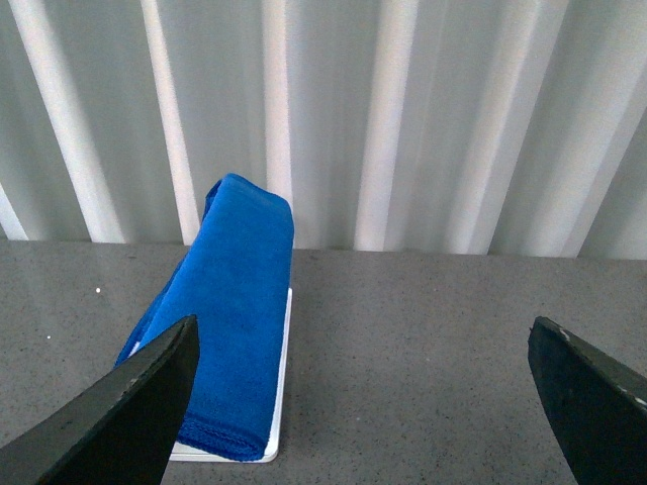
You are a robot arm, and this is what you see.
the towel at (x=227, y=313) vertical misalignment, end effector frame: Down by 139 millimeters
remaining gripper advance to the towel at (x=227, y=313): 178 millimeters
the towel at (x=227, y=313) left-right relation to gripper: Left
